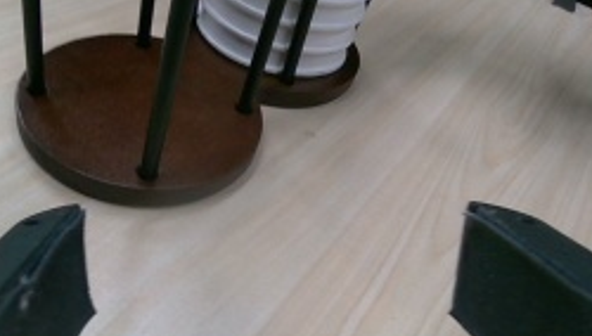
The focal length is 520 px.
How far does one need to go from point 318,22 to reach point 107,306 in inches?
6.49

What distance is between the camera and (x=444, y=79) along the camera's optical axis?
1.140 feet

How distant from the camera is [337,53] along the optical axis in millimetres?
279

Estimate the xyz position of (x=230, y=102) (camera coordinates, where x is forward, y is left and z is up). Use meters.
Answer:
(0.240, 0.031, 0.030)

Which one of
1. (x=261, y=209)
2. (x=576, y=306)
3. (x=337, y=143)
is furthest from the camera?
(x=337, y=143)

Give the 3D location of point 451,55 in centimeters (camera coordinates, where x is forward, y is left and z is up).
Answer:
(37.5, -10.4, 7.6)

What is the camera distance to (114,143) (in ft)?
0.649

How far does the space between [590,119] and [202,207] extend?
11.35 inches

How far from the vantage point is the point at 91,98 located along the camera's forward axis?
21.2 centimetres

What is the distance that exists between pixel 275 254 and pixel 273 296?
19mm

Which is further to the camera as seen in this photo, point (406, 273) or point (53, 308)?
point (406, 273)

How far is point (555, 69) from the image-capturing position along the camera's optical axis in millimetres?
411

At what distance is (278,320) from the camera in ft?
0.586

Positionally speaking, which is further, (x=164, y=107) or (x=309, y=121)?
(x=309, y=121)

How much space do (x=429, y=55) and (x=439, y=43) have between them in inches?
0.95

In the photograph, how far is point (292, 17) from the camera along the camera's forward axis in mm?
246

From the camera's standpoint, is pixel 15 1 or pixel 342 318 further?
pixel 15 1

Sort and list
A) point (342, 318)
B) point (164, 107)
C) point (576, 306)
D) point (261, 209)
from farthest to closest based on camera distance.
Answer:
point (261, 209)
point (342, 318)
point (164, 107)
point (576, 306)

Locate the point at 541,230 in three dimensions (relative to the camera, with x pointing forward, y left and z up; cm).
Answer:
(9.1, -4.0, -1.1)

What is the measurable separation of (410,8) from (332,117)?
0.176 meters

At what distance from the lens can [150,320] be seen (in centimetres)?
16.2

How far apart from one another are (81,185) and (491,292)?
14.8cm

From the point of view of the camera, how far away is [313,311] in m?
0.187
